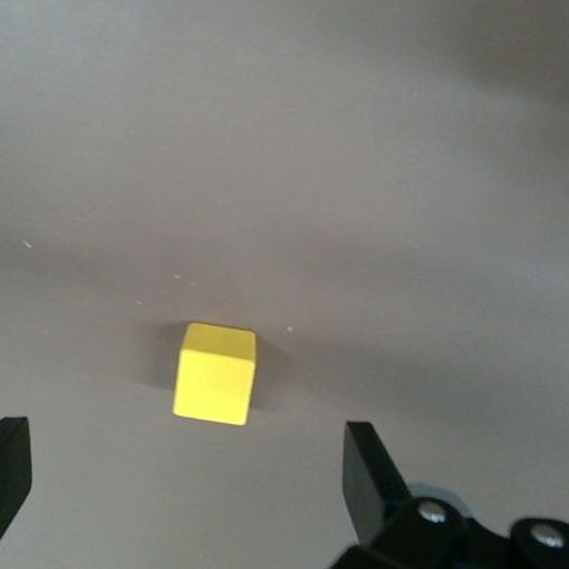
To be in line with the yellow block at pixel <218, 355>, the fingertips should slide 0.3 inches to the right.
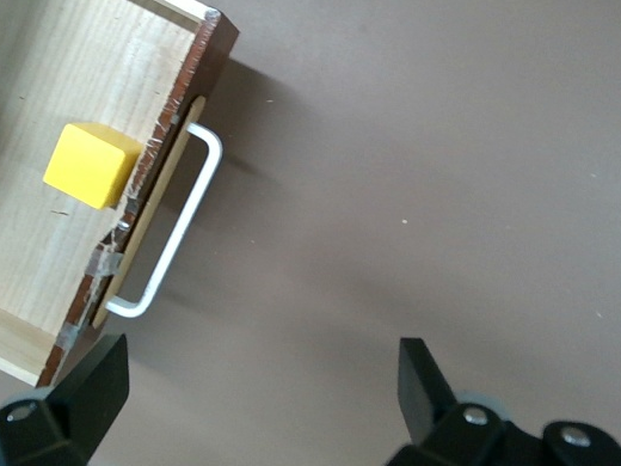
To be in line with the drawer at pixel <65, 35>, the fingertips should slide 7.0 inches to the left.
